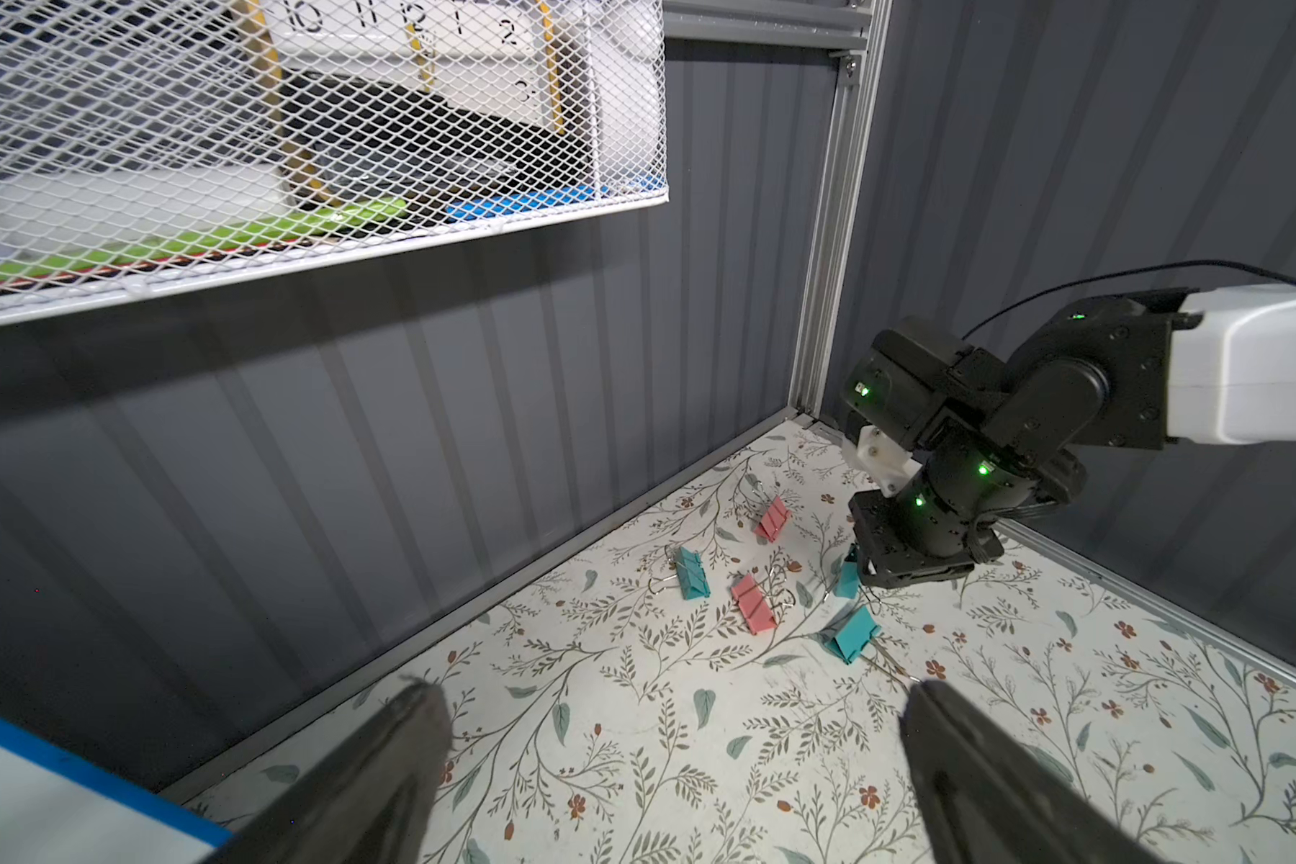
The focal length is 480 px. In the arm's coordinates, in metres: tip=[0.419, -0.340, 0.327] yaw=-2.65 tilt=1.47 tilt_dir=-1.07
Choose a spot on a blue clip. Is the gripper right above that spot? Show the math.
Blue clip: at (686, 565)
Spot straight below the gripper: below the image
Gap right in the image ≈ 0.001 m
Gap up in the image ≈ 0.299 m
Image right, in the arm's axes = (cos(yaw), sin(yaw)) = (cos(-2.65), sin(-2.65)) = (-0.882, -0.472)
Image up, in the arm's axes = (-sin(yaw), cos(yaw)) = (0.472, -0.882)
Move = gap right × image right + gap up × image up = 0.001 × (-0.882, -0.472) + 0.299 × (0.472, -0.882) = (0.140, -0.264) m
Target = tip + move = (0.419, -0.340) + (0.140, -0.264) = (0.559, -0.604) m
Distance to move = √(0.140² + (-0.264)²) = 0.299 m
Lined up (within 0.02 m)? 0.299 ≥ 0.02, so no
